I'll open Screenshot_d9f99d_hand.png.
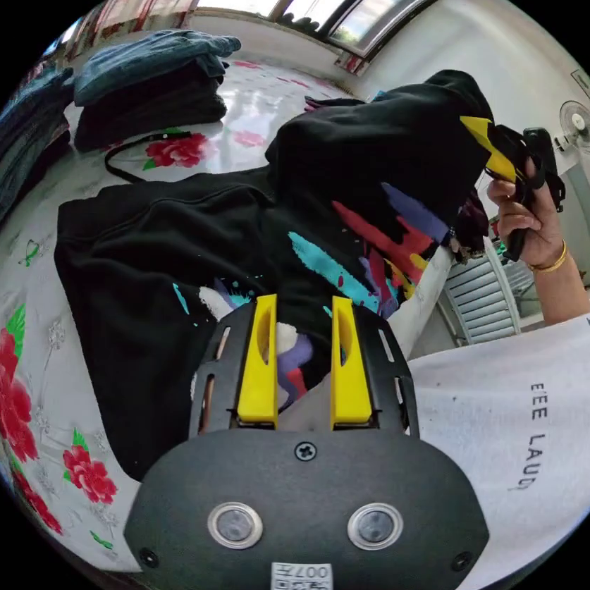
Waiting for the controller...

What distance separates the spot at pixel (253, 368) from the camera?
around 0.077 meters
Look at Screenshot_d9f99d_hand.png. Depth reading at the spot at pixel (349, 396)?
around 0.066 meters
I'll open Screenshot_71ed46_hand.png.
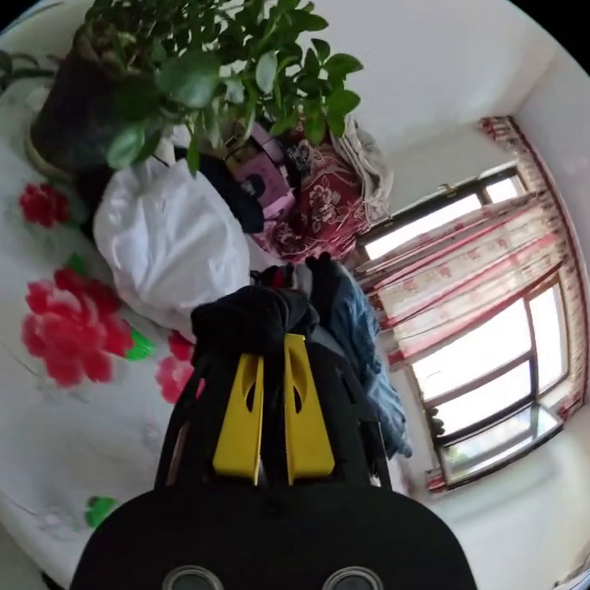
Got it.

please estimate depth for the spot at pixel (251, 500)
around 0.039 meters
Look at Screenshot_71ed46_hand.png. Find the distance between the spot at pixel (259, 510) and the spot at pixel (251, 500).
around 0.003 meters
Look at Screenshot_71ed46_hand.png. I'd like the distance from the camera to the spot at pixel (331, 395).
around 0.080 meters
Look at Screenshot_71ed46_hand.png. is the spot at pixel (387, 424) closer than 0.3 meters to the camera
no
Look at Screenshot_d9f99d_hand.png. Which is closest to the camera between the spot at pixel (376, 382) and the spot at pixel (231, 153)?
the spot at pixel (376, 382)
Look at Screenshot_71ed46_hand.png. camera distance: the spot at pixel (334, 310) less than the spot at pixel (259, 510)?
no
